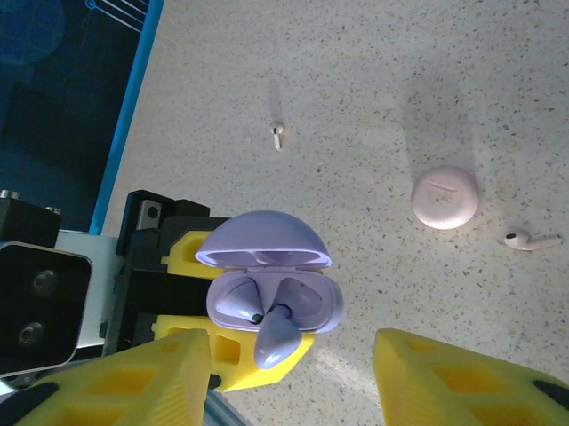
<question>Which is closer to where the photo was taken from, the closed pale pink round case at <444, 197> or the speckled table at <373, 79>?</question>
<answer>The closed pale pink round case, I think.</answer>
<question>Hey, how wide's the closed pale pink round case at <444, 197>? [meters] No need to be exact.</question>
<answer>Roughly 0.05 m.</answer>
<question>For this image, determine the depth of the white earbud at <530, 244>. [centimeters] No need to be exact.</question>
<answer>Looks like 23 cm.</answer>
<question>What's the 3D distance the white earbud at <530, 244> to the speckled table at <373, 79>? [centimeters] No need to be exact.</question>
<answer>They're about 20 cm apart.</answer>
